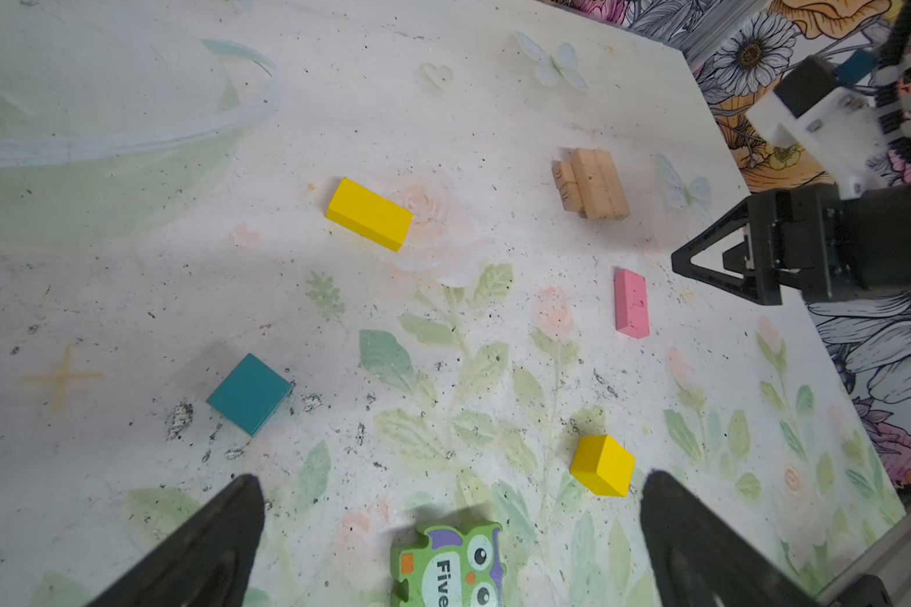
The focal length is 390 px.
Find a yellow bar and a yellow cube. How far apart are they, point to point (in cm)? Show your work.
Yellow bar: pixel (369, 214), depth ≈ 30.0 cm
Yellow cube: pixel (602, 464), depth ≈ 28.9 cm
Offset in the image plane ≈ 24.8 cm
Depth offset = 30.0 - 28.9 = 1.1 cm
Distance = sqrt(offset in the image plane^2 + depth offset^2) = sqrt(24.8^2 + 1.1^2) = 24.8 cm
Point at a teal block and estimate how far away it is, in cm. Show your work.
Location: (249, 393)
Edge pixels: (227, 375), (272, 413)
Span in the image = sqrt((272 - 227)^2 + (413 - 375)^2) = 59 px
Physical span ≈ 3.0 cm
Depth = focal length * physical span / span in the image = 390 * 3.0 / 59 = 19.8 cm
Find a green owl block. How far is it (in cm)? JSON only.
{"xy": [452, 578], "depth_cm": 23.1}
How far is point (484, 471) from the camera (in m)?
0.280
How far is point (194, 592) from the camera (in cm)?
7.0
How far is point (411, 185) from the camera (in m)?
0.345
